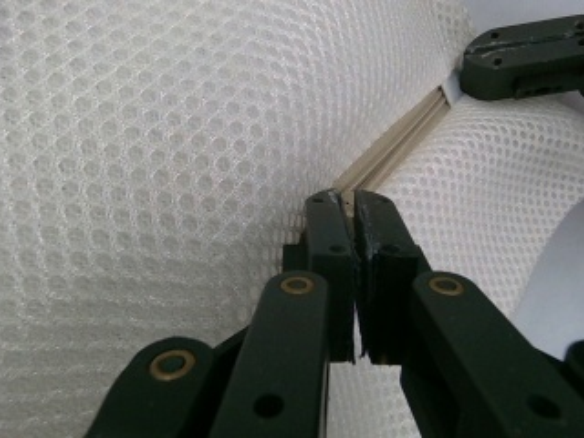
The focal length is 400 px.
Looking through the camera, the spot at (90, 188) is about 0.081m away.
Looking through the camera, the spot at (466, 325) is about 0.060m away.
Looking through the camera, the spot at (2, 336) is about 0.079m away.
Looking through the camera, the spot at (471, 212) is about 0.145m away.
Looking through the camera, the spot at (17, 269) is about 0.086m away.
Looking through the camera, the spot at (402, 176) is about 0.132m away.
